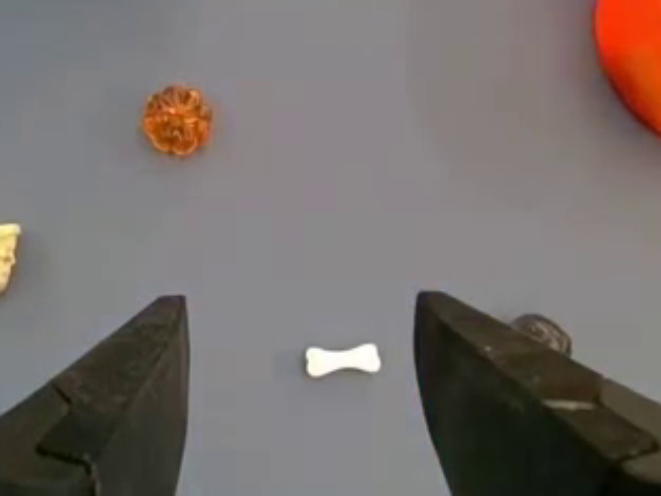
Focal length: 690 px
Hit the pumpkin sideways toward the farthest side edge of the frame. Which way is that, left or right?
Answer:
Right.
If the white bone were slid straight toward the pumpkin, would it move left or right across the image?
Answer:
Left.
